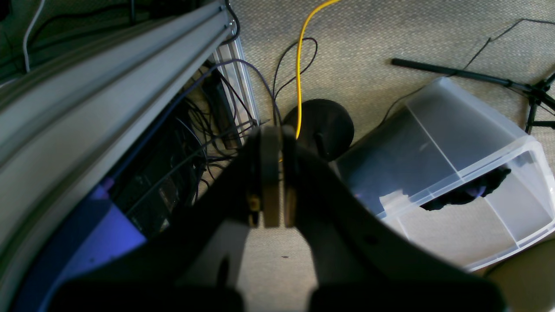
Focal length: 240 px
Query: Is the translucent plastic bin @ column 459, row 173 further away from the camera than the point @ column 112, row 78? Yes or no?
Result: yes
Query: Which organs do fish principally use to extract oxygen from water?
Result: Fish principally use their gills to extract oxygen from water.
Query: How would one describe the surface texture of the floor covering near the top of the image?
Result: The floor covering has a fine, speckled, woven-looking texture in a greyish beige tone.
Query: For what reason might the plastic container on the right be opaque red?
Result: The plastic container on the right is not opaque red; it is translucent and colourless.
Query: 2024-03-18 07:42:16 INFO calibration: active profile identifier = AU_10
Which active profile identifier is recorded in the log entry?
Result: AU_10
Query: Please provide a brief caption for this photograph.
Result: Gripper above a cluttered, cable-strewn floor
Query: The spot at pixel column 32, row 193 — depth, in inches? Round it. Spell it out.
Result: four inches
